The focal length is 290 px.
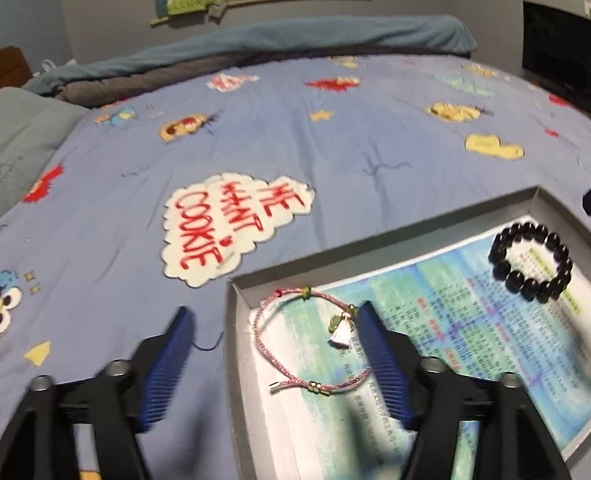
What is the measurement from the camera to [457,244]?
0.684ft

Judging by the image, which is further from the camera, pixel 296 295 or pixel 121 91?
pixel 121 91

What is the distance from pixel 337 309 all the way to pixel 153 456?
5.96 inches

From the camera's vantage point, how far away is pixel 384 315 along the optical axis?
0.586 feet

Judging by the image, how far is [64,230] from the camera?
0.272m

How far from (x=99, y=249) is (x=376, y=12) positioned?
7.918ft

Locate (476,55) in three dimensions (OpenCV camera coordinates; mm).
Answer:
(1345, -1318, 1470)

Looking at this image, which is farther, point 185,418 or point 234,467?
point 185,418

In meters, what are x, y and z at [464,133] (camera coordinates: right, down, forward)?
(0.255, -0.156, 0.357)

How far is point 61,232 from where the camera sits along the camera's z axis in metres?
0.268

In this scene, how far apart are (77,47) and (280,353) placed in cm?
241.7

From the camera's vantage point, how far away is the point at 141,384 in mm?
66

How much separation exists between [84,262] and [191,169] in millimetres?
179

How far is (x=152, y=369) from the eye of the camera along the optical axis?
2.83 inches

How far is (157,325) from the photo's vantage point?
0.609ft

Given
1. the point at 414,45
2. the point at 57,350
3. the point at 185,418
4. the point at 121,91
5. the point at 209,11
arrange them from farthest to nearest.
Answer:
the point at 209,11 > the point at 414,45 > the point at 121,91 > the point at 57,350 > the point at 185,418

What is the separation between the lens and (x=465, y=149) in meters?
0.322

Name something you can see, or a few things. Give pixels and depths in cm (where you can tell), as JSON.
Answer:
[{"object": "grey tray", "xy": [385, 241], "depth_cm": 19.1}, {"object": "pink cord bracelet", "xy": [305, 344]}, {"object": "printed blue-green sheet", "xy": [464, 330], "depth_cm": 16.0}]
